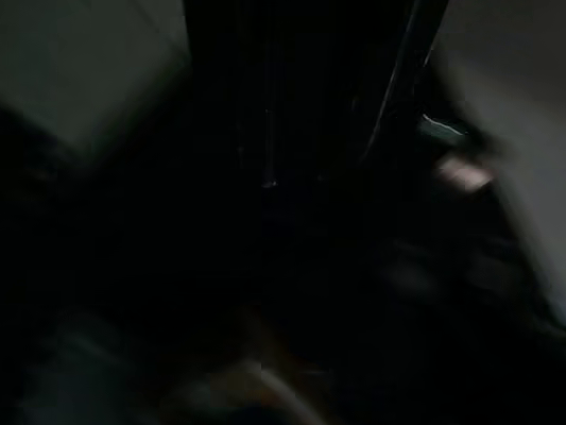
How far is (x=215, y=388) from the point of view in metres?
0.86

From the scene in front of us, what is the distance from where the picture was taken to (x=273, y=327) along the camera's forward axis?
0.93 meters

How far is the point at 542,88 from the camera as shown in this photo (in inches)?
37.25

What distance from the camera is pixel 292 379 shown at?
86.7 cm

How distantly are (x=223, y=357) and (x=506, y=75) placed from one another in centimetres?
86.5

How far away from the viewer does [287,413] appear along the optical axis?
85.1cm

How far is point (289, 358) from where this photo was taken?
0.89 meters

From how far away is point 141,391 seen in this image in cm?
86.5

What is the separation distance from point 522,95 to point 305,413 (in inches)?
32.23

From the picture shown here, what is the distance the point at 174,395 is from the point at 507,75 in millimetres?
991

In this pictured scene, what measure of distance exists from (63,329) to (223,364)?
348 millimetres

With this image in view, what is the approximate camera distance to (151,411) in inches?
33.73

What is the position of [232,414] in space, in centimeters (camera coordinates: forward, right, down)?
(85.2, -10.2, 40.4)

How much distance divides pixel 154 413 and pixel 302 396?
0.989 ft

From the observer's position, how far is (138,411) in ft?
2.81

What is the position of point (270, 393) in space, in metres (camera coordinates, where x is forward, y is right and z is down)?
(0.856, -0.026, 0.362)

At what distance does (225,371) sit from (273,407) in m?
0.12

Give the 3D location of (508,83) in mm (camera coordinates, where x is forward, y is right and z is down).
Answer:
(976, 497, -285)
